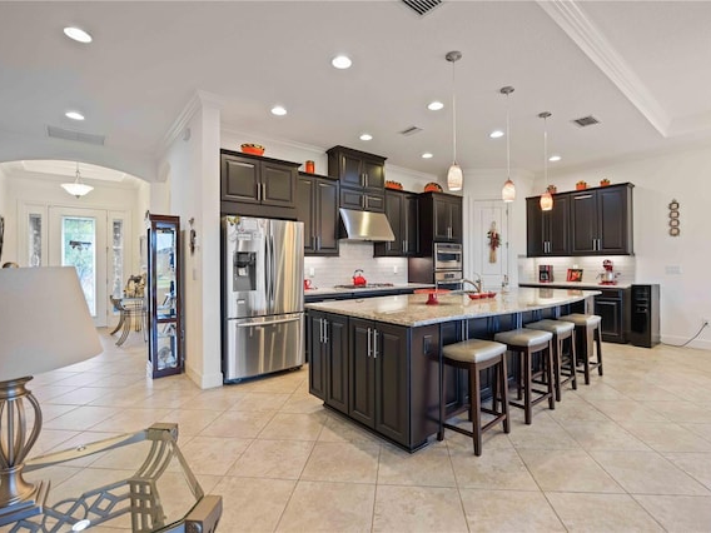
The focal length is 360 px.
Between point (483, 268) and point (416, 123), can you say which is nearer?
point (416, 123)

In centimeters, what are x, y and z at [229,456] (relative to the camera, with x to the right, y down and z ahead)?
(-82, 124, 238)

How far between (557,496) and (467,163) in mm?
5301

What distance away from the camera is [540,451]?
2365mm

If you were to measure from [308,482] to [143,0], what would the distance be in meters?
3.17

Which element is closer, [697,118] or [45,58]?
[45,58]

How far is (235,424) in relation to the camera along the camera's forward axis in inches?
112

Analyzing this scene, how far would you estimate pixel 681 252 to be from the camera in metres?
5.21

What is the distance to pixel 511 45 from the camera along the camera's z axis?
2791mm

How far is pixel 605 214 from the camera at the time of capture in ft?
18.7

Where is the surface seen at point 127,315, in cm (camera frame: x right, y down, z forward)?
(-396, 86, 637)

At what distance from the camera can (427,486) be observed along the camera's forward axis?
2008 millimetres

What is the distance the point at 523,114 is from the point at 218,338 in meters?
4.19

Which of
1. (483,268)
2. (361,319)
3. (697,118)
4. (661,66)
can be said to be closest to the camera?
(361,319)

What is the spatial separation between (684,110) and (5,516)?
21.7 feet

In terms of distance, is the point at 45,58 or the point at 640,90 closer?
the point at 45,58

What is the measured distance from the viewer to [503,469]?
216 centimetres

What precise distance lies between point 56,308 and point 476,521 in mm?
1919

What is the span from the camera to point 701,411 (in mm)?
2925

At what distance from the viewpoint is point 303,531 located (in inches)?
66.7

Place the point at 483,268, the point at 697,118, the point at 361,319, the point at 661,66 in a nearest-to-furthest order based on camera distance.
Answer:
1. the point at 361,319
2. the point at 661,66
3. the point at 697,118
4. the point at 483,268

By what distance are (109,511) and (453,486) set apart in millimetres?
1632

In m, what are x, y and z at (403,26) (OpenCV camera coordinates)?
(0.35, -1.72, 2.59)
